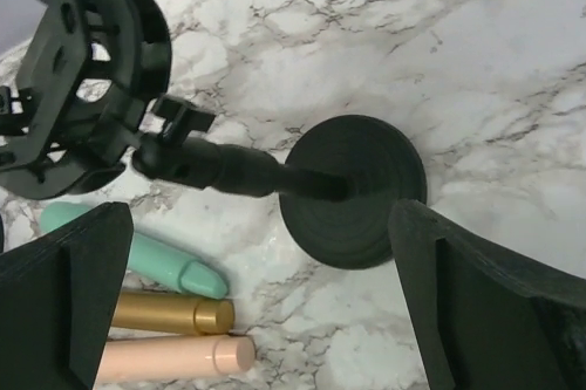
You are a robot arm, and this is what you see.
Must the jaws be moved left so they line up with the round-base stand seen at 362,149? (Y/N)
N
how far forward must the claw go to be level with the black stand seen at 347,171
about 114 millimeters
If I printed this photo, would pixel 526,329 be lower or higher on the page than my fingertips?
lower
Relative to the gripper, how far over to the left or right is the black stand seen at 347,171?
55 millimeters right
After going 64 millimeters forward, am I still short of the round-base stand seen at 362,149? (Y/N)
Y
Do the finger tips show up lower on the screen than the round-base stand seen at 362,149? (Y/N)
Y
